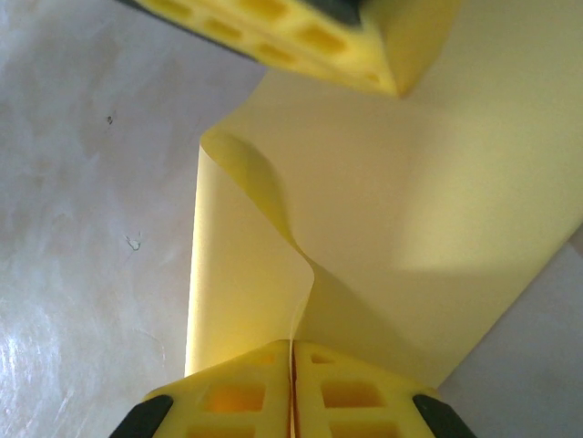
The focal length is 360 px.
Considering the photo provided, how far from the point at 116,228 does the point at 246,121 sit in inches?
2.44

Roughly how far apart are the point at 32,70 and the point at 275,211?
15.8 centimetres

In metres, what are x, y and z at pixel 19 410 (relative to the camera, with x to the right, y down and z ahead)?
(-0.098, 0.067, 0.128)

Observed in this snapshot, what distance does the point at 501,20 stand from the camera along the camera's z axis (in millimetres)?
98

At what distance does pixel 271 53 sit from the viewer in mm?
80

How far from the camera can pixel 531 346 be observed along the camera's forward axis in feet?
0.259

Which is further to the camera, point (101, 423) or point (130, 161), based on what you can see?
point (130, 161)

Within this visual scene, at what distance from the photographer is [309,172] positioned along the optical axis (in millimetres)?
108

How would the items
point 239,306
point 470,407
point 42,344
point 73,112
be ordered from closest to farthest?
1. point 470,407
2. point 239,306
3. point 42,344
4. point 73,112

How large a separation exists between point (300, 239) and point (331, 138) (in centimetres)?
3.2

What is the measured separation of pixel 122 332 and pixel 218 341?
0.125ft

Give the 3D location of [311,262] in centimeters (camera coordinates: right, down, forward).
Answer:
(0.6, 1.1, 10.1)

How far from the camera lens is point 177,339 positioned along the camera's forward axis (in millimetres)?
111

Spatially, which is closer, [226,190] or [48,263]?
[226,190]

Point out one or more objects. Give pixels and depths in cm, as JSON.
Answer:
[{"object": "sheet", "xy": [437, 201], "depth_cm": 9.3}]

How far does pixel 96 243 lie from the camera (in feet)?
0.437

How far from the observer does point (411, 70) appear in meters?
0.069

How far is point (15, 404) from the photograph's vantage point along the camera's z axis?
0.422 ft
